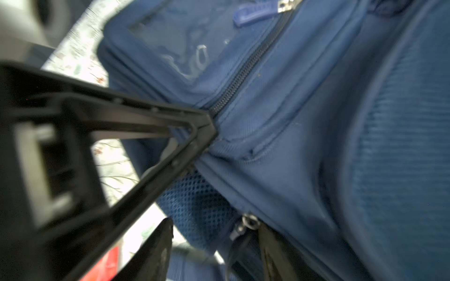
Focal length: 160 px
The approach-axis offset between the TCP and the bag @ (286, 91) is one inch.
Relative to where the gripper currently aims, the bag @ (286, 91) lies two inches right and three inches up.
